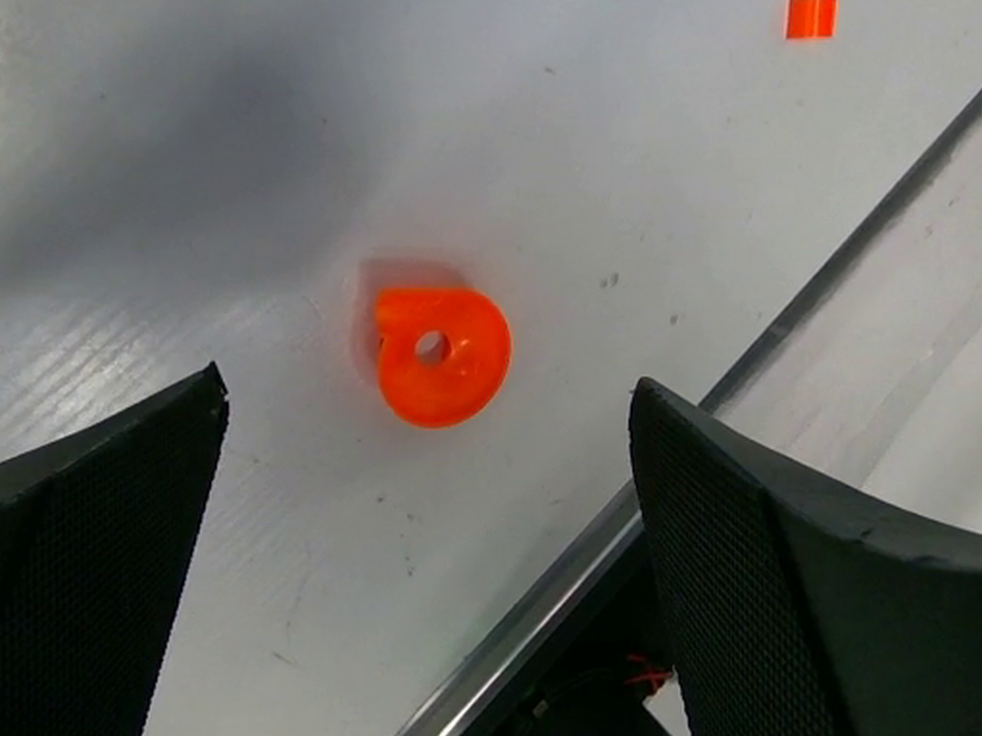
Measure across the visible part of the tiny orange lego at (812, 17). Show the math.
Physical size ~ 2.0 cm
Opposite edges: (786, 17), (834, 17)
Apparent size = 834 - 786 = 48 px
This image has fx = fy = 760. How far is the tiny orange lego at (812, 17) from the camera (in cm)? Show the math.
Depth = focal length * physical size / apparent size = 760 * 2.0 / 48 = 31.7 cm
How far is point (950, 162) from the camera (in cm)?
36.3
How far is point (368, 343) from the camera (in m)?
0.250
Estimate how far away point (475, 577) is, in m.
0.300
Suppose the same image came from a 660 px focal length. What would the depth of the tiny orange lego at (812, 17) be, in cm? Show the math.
Depth = focal length * physical size / apparent size = 660 * 2.0 / 48 = 27.5 cm
